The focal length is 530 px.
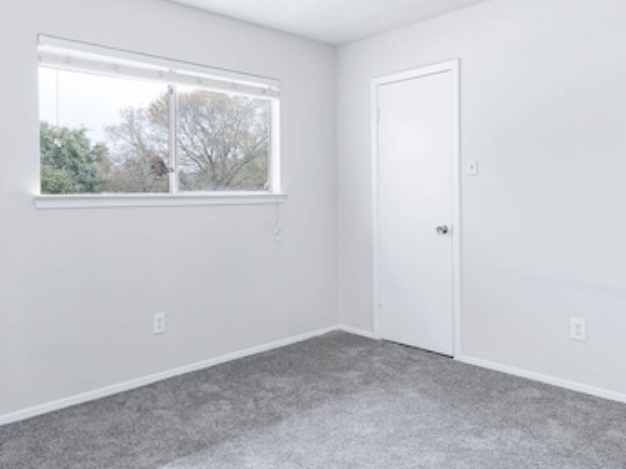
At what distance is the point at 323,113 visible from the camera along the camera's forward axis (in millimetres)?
4434

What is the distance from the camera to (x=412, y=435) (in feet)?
8.98

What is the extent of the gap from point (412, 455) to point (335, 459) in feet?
1.14

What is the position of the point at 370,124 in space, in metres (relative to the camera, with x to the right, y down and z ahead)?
(0.44, -0.89, 4.31)

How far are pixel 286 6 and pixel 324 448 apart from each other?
268 cm

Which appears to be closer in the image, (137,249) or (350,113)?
(137,249)

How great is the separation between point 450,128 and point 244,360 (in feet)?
7.19

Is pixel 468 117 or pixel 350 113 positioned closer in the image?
pixel 468 117

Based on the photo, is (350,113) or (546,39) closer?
(546,39)

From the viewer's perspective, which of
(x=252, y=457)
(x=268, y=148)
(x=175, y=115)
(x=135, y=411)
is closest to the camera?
(x=252, y=457)

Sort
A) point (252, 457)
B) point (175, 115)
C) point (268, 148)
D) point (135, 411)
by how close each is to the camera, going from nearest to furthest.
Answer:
point (252, 457)
point (135, 411)
point (175, 115)
point (268, 148)

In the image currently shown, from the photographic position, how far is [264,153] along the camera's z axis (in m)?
4.12

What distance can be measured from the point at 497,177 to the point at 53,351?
2.96 m

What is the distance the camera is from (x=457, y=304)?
12.9 ft

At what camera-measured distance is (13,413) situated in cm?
271

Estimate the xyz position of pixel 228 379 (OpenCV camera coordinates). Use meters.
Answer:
(-0.56, 0.92, 3.43)

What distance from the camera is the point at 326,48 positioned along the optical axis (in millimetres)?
4431

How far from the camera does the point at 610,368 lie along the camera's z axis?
131 inches

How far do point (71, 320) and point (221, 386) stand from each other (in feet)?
3.23

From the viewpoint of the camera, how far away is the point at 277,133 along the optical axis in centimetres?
410

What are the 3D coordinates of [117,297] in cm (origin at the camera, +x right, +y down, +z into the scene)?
(-120, 38, 314)

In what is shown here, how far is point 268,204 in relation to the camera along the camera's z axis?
4032mm

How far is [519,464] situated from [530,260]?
57.1 inches
